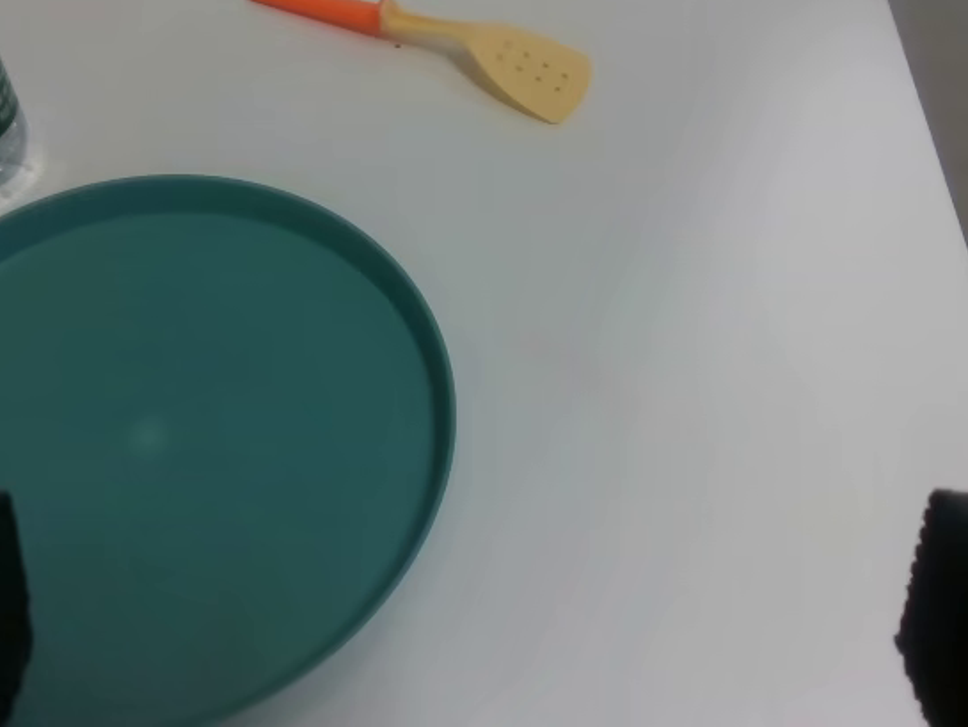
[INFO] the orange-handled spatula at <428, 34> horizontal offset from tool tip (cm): left 0.9
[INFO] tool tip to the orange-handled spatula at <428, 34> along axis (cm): 44.4
